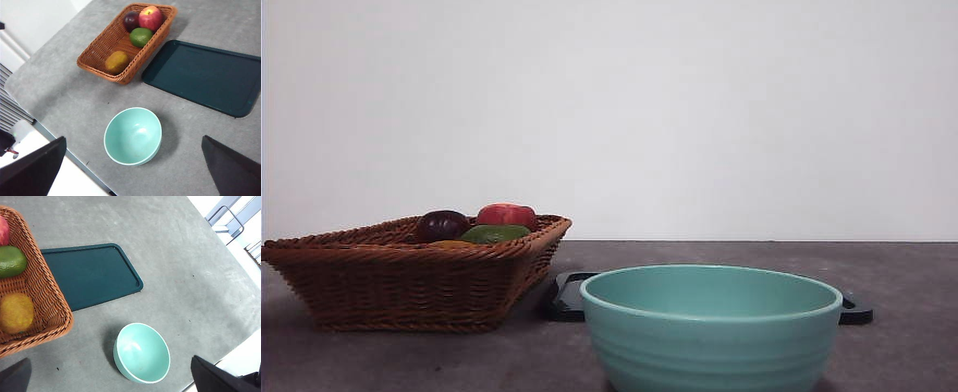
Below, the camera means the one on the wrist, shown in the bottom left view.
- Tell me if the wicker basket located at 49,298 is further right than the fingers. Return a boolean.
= false
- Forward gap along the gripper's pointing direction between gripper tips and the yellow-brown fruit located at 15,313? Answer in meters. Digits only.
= 0.211
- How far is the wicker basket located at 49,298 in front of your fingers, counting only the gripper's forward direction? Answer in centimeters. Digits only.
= 26.9
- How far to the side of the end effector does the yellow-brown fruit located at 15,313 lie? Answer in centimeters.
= left 15.1
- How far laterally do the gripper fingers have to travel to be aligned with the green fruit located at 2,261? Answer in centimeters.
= left 18.9
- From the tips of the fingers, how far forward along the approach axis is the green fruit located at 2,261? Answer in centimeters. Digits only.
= 27.2
